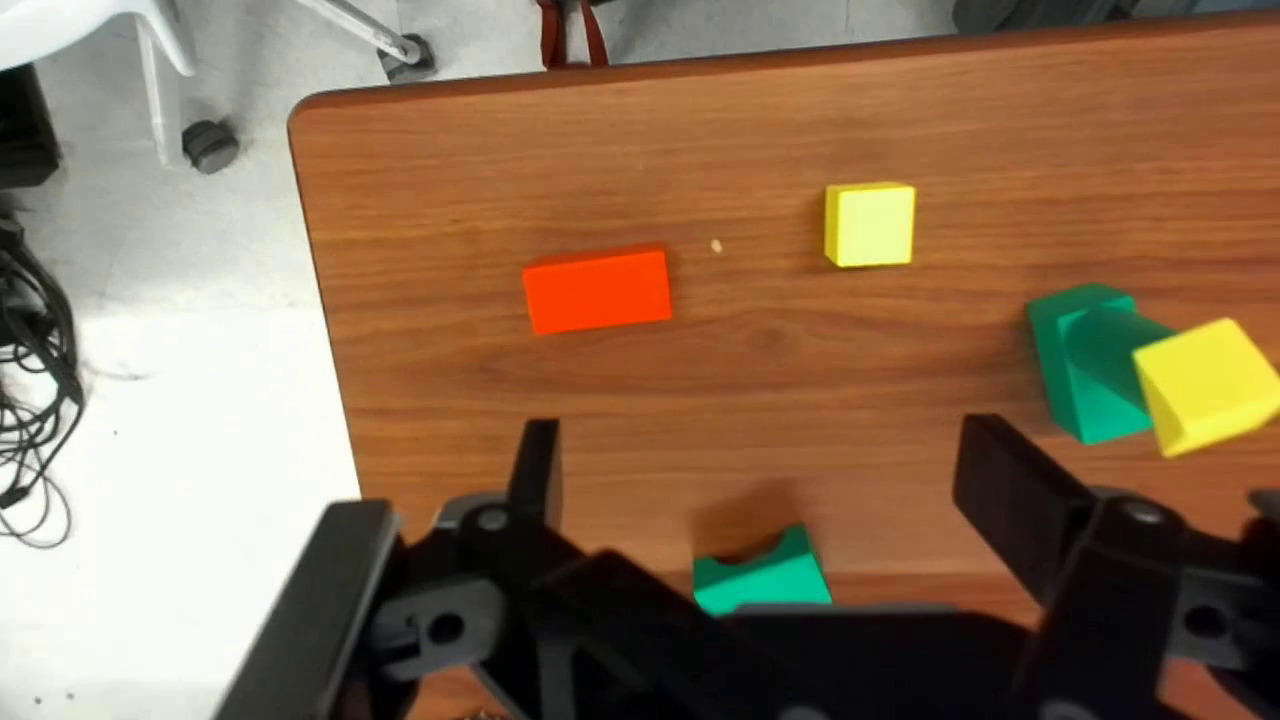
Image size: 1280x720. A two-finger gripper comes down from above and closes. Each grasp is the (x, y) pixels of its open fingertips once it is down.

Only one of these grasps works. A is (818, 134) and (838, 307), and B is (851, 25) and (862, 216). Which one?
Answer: A

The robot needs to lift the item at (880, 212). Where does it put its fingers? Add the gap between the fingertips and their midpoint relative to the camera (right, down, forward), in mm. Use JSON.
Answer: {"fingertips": [[799, 225], [924, 214]], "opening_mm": 52, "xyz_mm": [94, -61, 315]}

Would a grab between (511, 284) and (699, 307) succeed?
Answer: Yes

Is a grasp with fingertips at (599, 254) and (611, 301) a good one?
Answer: No

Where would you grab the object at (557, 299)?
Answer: [[595, 222], [615, 331]]

